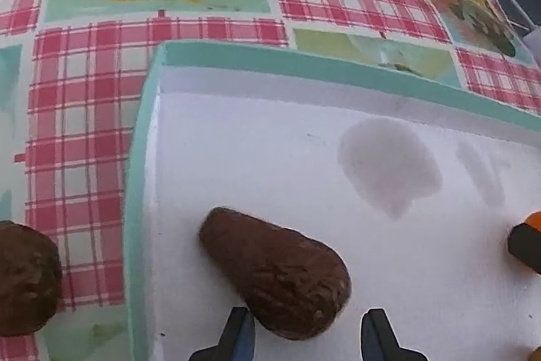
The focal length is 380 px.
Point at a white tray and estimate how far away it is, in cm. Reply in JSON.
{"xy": [319, 147], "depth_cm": 16.5}
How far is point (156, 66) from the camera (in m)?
0.117
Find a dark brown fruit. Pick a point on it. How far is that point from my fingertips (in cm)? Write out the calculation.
Where the fingertips would meet: pixel (302, 316), depth ~ 13.1 cm
Dark brown fruit: pixel (292, 280), depth ~ 11.4 cm
Ahead = object depth - fingertip depth = 11.4 - 13.1 = -1.7 cm
Right of the fingertips ~ -0.3 cm
Down from the fingertips ~ -1.6 cm
Distance = sqrt(ahead**2 + right**2 + down**2) = sqrt((-1.7)**2 + (-0.3)**2 + (-1.6)**2) = 2.4 cm
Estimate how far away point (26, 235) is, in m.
0.090
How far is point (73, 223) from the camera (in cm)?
12.1
